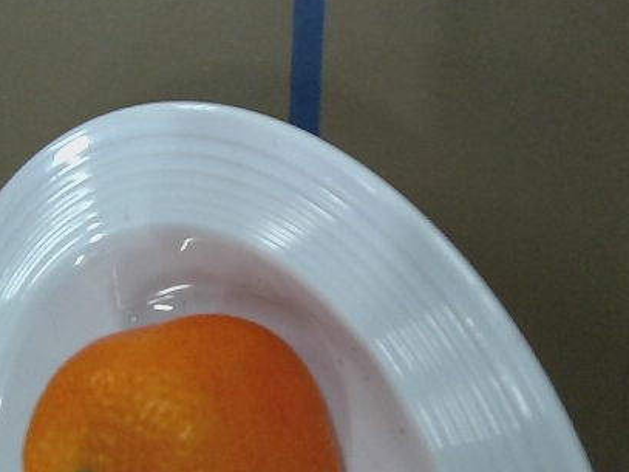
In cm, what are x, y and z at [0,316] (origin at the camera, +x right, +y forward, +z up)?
(-9.5, 21.8, -2.4)

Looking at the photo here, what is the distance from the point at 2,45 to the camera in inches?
10.63

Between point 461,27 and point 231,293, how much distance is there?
86 millimetres

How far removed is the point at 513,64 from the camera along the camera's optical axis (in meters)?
0.157

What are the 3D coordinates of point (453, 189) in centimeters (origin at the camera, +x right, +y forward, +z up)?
(3.2, 16.5, 1.1)

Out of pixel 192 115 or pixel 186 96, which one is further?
pixel 186 96

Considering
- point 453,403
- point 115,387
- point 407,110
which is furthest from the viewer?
point 407,110

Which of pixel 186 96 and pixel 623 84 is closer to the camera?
pixel 623 84

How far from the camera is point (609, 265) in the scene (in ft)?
0.479

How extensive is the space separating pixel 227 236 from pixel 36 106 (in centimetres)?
13.1

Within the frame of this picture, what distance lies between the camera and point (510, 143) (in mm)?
157

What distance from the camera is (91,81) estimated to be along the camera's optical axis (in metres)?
0.240

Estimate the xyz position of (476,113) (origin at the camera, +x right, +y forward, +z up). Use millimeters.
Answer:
(37, 162, 28)

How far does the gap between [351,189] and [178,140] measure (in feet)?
0.169

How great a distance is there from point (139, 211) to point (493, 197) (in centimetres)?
8.8

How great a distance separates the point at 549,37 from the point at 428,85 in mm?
29

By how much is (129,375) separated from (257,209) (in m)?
0.044

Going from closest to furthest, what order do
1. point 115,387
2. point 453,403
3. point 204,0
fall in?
point 453,403, point 115,387, point 204,0

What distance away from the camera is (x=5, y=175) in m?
0.270

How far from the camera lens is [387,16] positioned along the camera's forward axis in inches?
6.88

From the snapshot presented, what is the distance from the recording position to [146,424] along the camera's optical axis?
0.145 metres

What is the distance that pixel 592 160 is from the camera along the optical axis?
14.8cm

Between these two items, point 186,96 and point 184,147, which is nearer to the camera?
point 184,147
